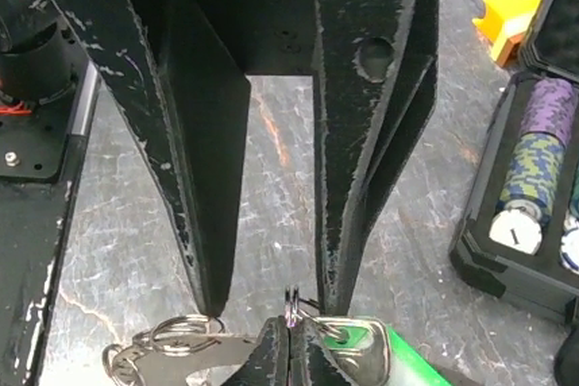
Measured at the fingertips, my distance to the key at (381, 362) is 3 centimeters.
